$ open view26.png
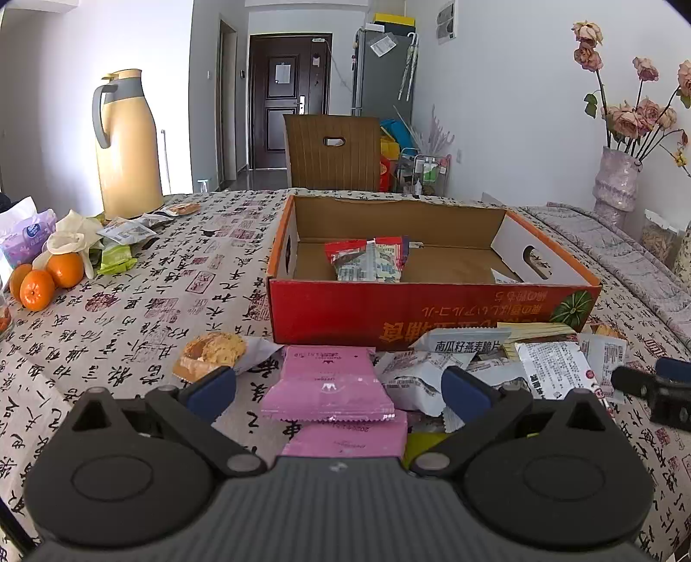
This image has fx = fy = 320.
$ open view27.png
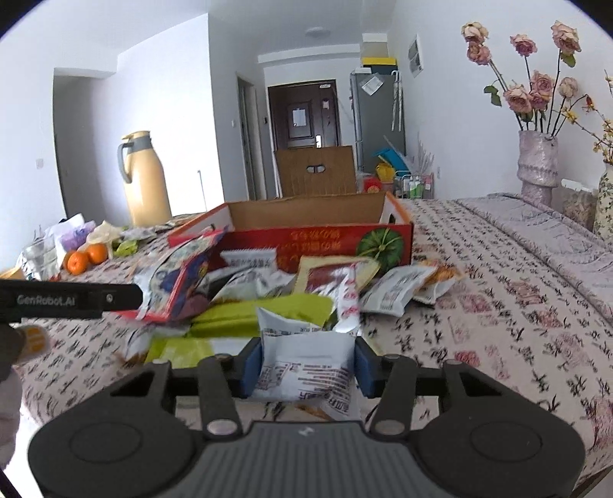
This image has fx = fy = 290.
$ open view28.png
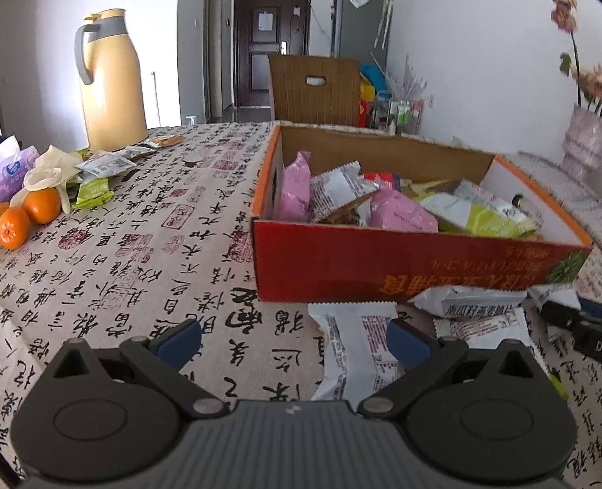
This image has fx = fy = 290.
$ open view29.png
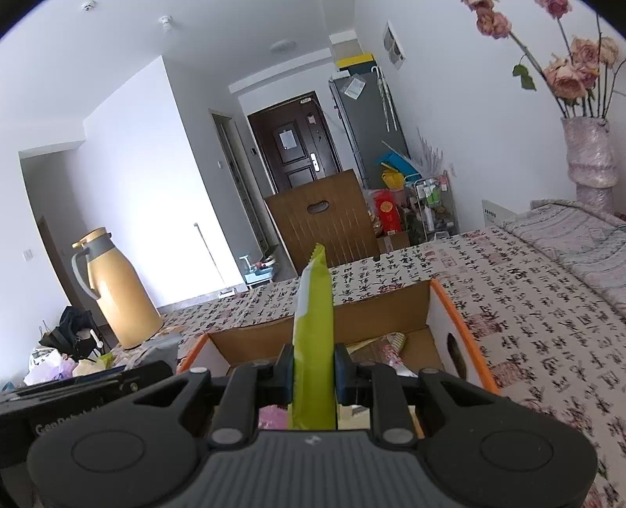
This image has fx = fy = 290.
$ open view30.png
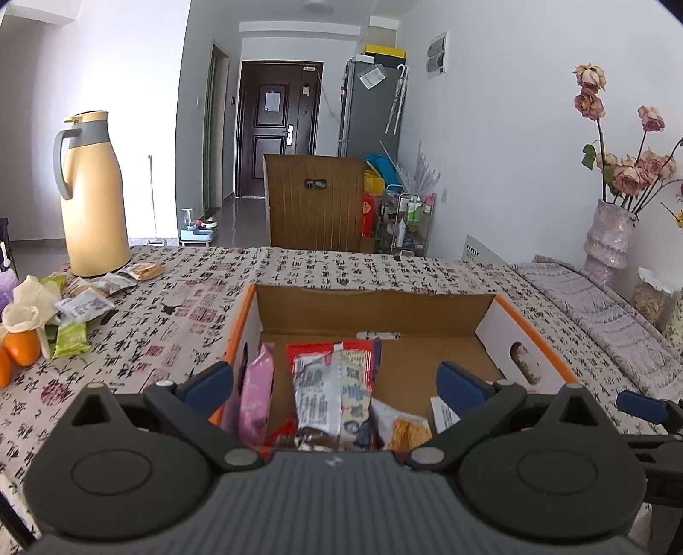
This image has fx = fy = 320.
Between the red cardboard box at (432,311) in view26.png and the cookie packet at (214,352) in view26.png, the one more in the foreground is the cookie packet.
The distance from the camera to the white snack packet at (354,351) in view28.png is 15 centimeters.
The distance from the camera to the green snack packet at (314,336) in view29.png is 12 centimeters.
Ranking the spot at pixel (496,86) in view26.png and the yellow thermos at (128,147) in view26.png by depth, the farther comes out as the spot at pixel (496,86) in view26.png.
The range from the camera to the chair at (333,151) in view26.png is 115 centimeters.
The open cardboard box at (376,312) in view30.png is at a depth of 39 centimeters.
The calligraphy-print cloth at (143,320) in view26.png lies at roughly 28 centimeters from the camera.
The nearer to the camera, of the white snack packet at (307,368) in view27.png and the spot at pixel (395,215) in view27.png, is the white snack packet at (307,368) in view27.png.
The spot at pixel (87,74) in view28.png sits 35 centimeters from the camera.
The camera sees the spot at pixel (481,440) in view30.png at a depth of 6 centimeters.
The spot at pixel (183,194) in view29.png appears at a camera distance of 255 centimeters.
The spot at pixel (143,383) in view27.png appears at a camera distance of 7 centimeters.
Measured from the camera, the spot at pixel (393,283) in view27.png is 28 centimeters away.
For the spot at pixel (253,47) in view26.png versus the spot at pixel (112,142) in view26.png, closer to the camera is the spot at pixel (112,142) in view26.png.
